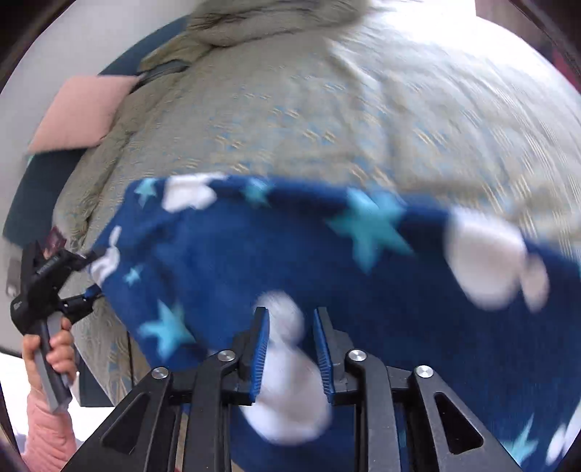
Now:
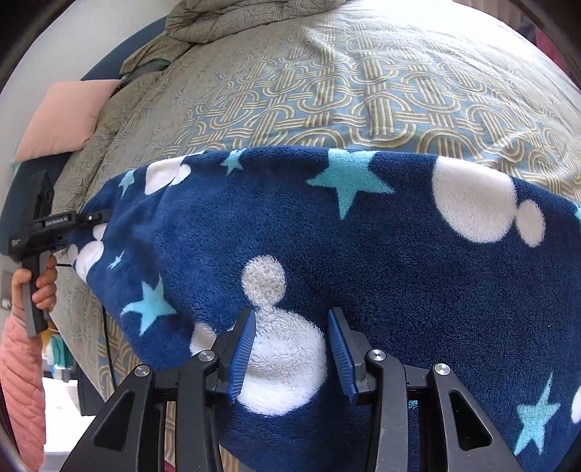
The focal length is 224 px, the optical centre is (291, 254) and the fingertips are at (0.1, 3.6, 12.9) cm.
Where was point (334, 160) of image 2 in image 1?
[355, 204]
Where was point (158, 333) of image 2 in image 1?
[177, 357]
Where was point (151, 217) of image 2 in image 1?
[171, 238]
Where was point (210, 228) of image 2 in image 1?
[229, 260]
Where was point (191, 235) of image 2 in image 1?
[211, 263]
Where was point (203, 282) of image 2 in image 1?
[221, 314]
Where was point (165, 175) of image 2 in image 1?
[185, 193]
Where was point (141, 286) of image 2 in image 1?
[160, 307]
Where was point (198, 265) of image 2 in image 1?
[217, 295]
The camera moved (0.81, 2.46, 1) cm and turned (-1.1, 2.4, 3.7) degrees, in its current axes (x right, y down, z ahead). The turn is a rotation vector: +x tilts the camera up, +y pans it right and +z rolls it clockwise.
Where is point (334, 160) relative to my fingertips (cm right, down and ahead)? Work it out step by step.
Match in image 1: (355, 204)
Lens distortion: too large to triangulate
Depth by eye ≈ 13.4 cm
Right of the camera ≈ 2.8 cm
Down from the camera ≈ -6.1 cm
From the fingertips = (right, down, depth) − fingertips = (2.8, -6.1, 13.4) − (0.1, 3.6, 12.9) = (2.7, -9.7, 0.5) cm
Is that point where the fingertips would close? no
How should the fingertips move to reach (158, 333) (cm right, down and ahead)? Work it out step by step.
Match in image 1: (177, 357)
Lens distortion: too large to triangulate
Depth by eye ≈ 13.3 cm
Right of the camera ≈ -9.5 cm
Down from the camera ≈ 5.7 cm
From the fingertips = (right, down, depth) − fingertips = (-9.5, 5.7, 13.3) − (0.1, 3.6, 12.9) = (-9.6, 2.1, 0.4) cm
Is that point where the fingertips would close? no
